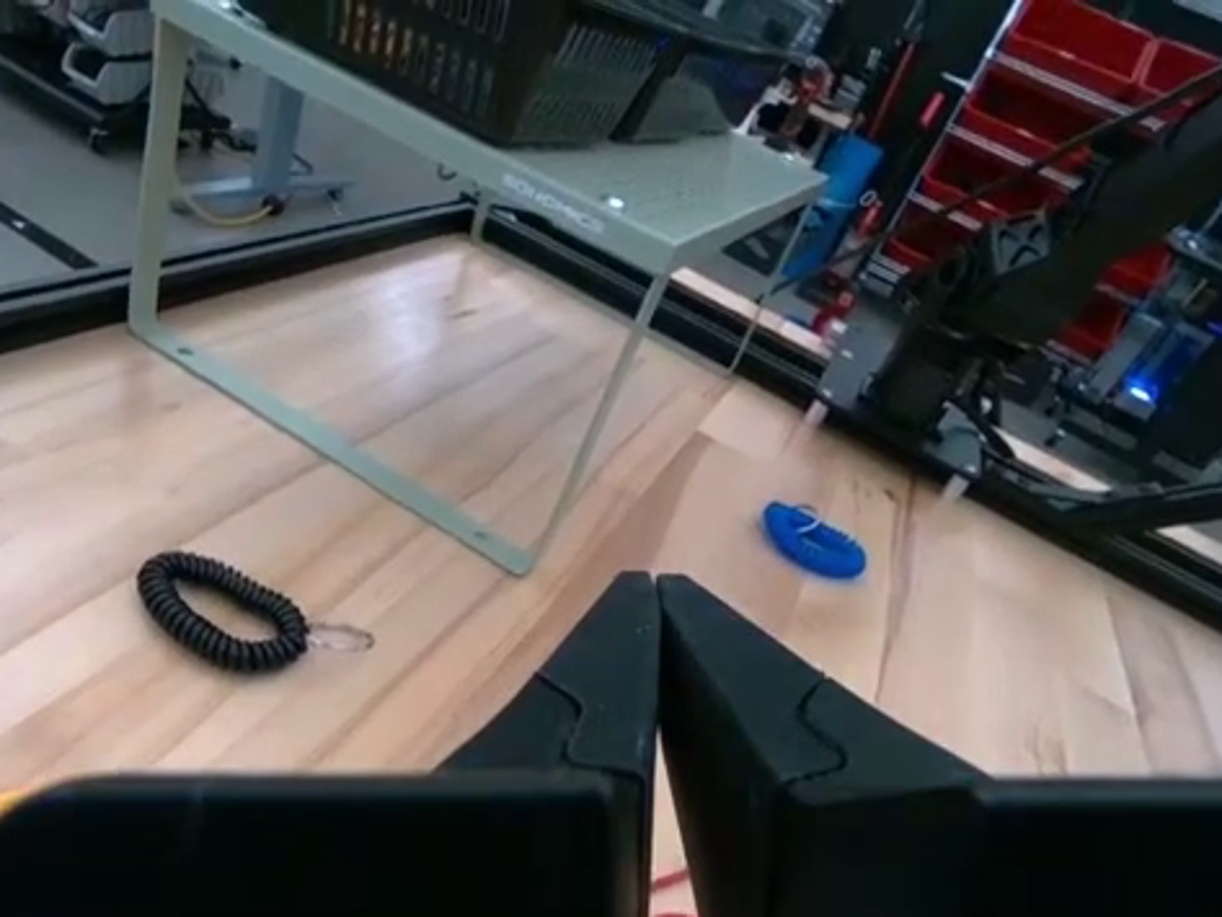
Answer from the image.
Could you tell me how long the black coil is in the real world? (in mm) 60 mm
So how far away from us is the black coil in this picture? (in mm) 261 mm
